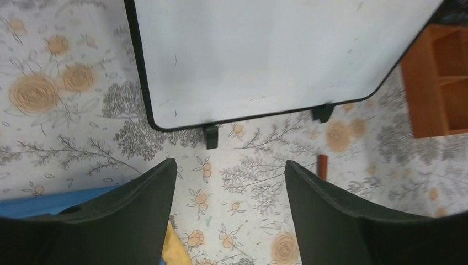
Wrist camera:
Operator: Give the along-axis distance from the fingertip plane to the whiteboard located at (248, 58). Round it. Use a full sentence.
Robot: In the pointing direction, the distance still to close between the jaws and the whiteboard located at (248, 58) is 10 centimetres.
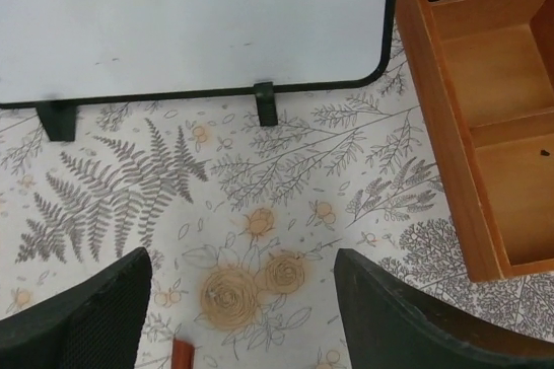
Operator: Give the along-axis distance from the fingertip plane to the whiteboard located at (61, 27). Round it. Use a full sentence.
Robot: In the pointing direction, the distance still to close between the jaws and the whiteboard located at (61, 27) is 19 centimetres.
